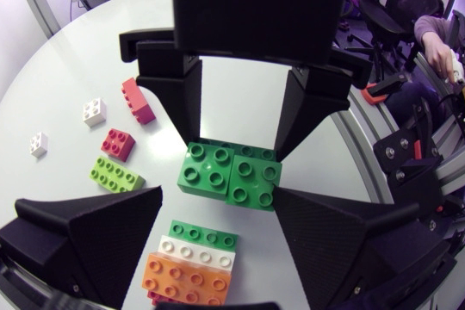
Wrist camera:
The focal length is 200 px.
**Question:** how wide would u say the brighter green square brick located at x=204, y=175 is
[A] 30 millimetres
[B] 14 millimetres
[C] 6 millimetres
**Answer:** [A]

